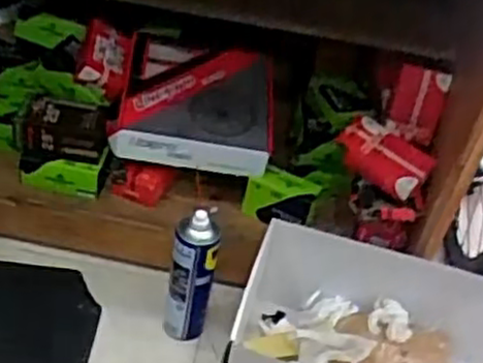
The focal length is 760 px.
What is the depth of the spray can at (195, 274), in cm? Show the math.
Edge pixels: (201, 207), (181, 341)
Actual size ≈ 20.0 cm
Size in pixels = √((201 - 181)² + (341 - 207)²) = 135 px
Depth = focal length · actual size / size in pixels = 760 · 20.0 / 135 = 112.6 cm
